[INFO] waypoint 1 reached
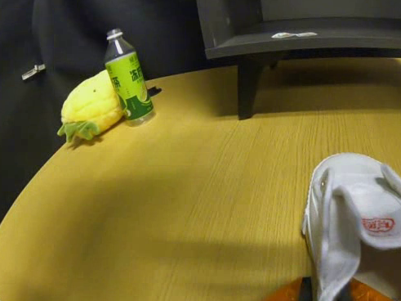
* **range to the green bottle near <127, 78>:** 46 cm.
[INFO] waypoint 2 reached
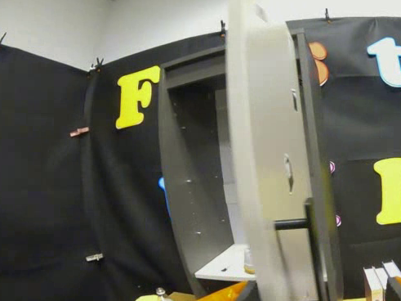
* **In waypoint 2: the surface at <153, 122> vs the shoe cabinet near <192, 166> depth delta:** 37 cm.
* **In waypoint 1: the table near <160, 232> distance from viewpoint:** 25 cm.
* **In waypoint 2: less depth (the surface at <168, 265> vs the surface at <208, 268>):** The surface at <208, 268>.
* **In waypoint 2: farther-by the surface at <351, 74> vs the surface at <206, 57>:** 20 cm.
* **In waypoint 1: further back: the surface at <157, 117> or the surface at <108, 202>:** The surface at <157, 117>.
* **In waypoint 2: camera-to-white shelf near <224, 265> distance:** 67 cm.
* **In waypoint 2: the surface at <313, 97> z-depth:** 46 cm.
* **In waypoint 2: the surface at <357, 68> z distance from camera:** 81 cm.
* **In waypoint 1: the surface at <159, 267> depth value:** 22 cm.
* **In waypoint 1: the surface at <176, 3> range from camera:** 60 cm.
